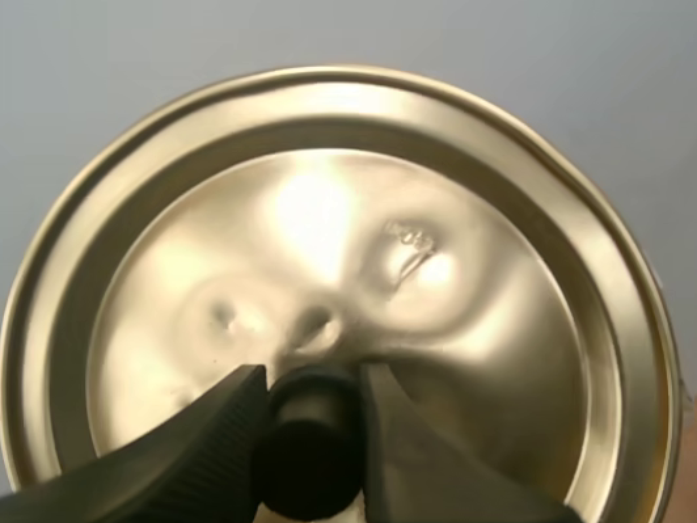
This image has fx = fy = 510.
distance from the surface at [625, 59] to the lid seen at [320, 207] in meters? Just the number.
0.29
I'd like to know the distance between the surface at [74, 500] and the surface at [193, 359]. Use meters. Just the number.
0.08
Less than 0.09 m from the camera: is that where the lid seen at [320, 207] is? (Y/N)
N
Relative to the camera, is the surface at [80, 375] farther off than the surface at [684, 260]? (Y/N)
N
Which one is deeper in the image, the surface at [100, 96] or the surface at [625, 430]?
surface at [100, 96]
Estimate the distance between the camera and the surface at [193, 359]. Use meters. Just the number.
0.15
Estimate how far from the lens the surface at [625, 59] is. Use meters. Just the number.
0.33
Please report the distance between the lens and the surface at [74, 500]. Use meters. Just the number.
0.07
